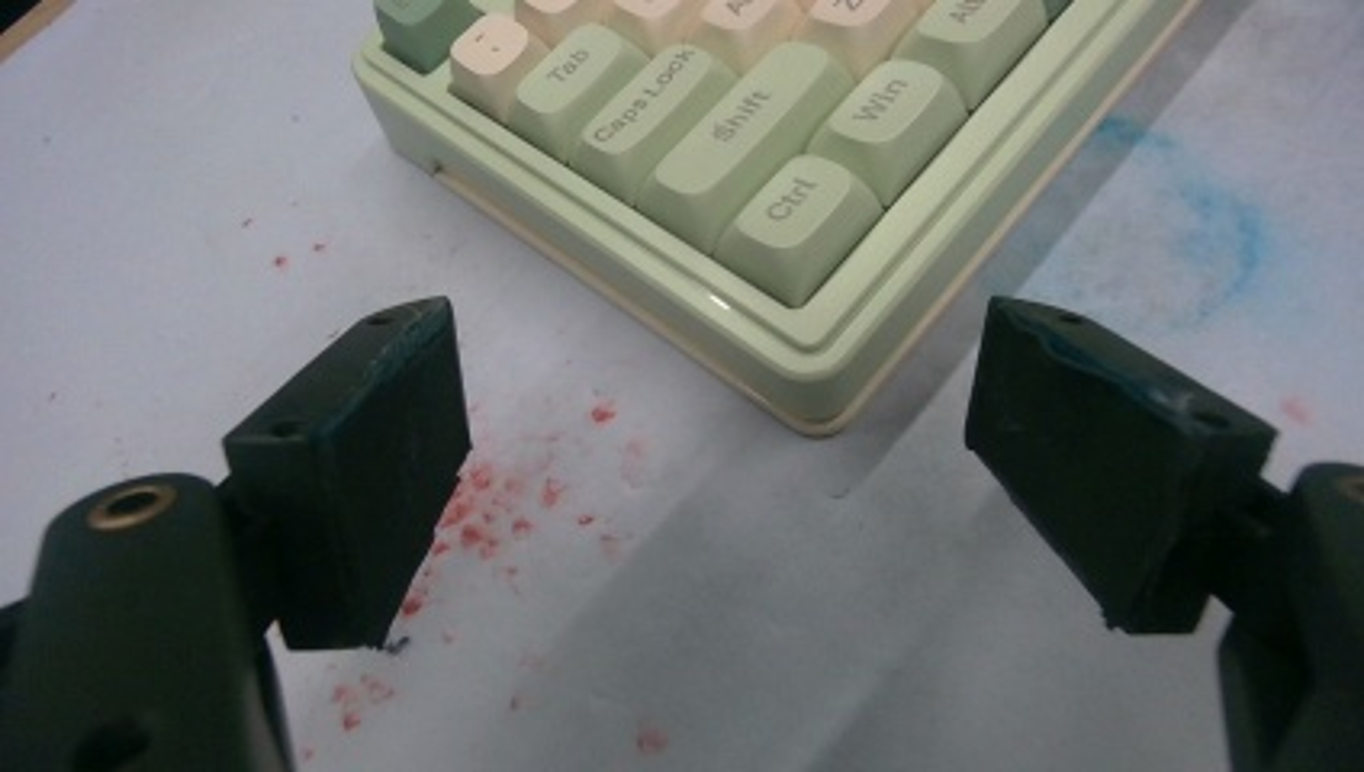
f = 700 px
### camera to the keyboard distance pls
Answer in centimeters.
around 11.7 cm

### camera to the Ctrl key seen at (812,213) distance pls
Answer in centimeters.
around 10.7 cm

### open gripper how much for the Ctrl key seen at (812,213)? Answer in centimeters.
around 2.2 cm

